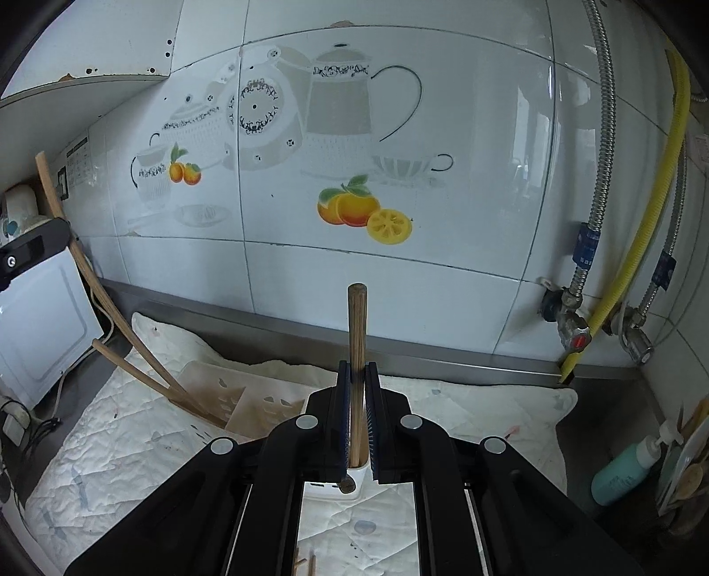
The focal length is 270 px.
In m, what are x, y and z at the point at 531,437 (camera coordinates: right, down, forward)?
(0.267, 0.205, 0.308)

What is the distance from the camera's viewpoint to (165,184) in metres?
0.294

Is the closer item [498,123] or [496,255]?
[498,123]

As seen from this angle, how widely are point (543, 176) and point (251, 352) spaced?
0.429 meters

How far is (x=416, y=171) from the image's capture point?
0.235 meters

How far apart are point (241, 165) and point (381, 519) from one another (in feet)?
1.418

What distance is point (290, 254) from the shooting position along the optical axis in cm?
31.2

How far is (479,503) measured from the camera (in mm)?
54

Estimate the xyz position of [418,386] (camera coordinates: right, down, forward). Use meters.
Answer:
(0.082, 0.107, 0.326)

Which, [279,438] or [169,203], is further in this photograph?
[169,203]

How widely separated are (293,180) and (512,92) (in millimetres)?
244

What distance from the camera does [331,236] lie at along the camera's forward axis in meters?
0.289

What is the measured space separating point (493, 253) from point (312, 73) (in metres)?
0.263

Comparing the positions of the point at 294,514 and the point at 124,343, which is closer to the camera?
the point at 294,514

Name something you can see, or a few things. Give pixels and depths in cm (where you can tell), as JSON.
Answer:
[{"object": "darker wooden handle", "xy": [357, 319], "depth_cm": 10.9}, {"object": "white appliance", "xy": [40, 319]}, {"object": "yellow hose", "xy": [638, 239]}, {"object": "white quilted cloth", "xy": [465, 408], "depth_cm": 32.5}, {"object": "holder", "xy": [231, 395], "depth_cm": 25.4}, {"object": "teal pump bottle", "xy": [625, 474]}]

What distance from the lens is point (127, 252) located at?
384 mm

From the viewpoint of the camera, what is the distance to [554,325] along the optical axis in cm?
27.7

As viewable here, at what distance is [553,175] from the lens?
0.196 metres
